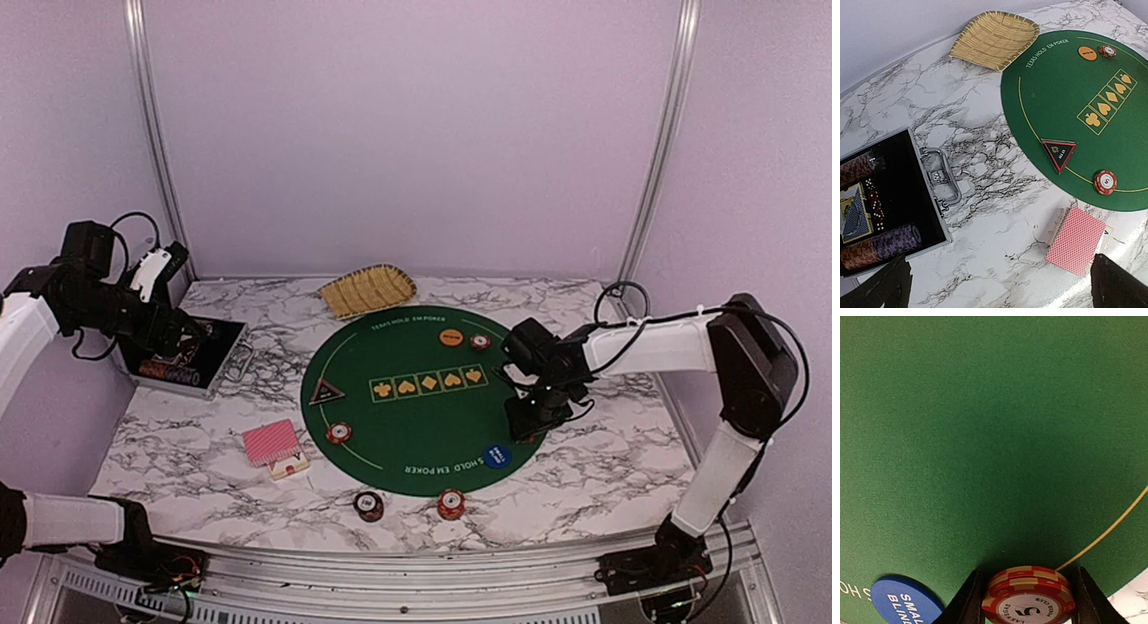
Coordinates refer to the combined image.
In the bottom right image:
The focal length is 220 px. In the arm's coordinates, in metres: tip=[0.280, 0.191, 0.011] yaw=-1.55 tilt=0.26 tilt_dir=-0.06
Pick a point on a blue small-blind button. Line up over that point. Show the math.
Blue small-blind button: at (905, 598)
Spot straight below the gripper: (1028, 580)
Gap right in the picture ≈ -0.064 m
Gap up in the picture ≈ -0.015 m
Picture right, in the arm's axes = (cos(yaw), sin(yaw)) = (cos(-1.55), sin(-1.55)) = (0.021, -1.000)
Picture up, in the arm's axes = (-sin(yaw), cos(yaw)) = (1.000, 0.021)
Move = gap right · picture right + gap up · picture up = -0.064 · (0.021, -1.000) + (-0.015) · (1.000, 0.021) = (-0.016, 0.064) m
Goal = tip + move = (0.280, 0.191) + (-0.016, 0.064) = (0.264, 0.255) m
Length of the move = √((-0.016)² + 0.064²) = 0.066 m
Lined up before moving (within 0.02 m)? 0.066 ≥ 0.02, so no
